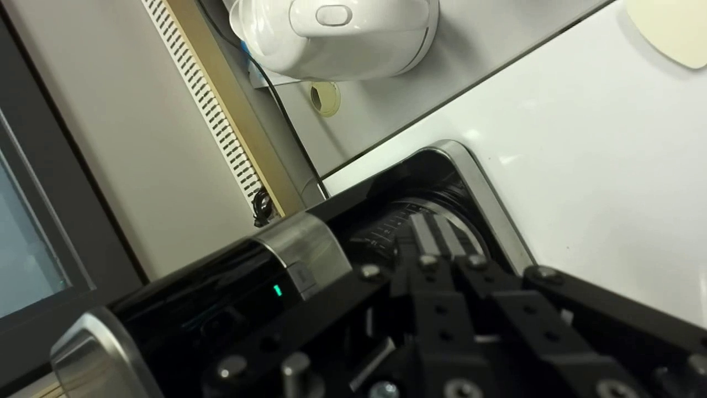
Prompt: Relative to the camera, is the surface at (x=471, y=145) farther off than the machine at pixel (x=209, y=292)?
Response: yes

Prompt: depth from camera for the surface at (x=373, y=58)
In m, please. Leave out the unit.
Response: 0.479

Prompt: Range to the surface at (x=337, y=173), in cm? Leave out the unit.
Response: 55.9

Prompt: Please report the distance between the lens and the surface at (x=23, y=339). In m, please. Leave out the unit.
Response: 0.435

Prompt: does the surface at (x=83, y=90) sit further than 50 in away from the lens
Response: no

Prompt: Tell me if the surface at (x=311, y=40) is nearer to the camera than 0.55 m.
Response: yes

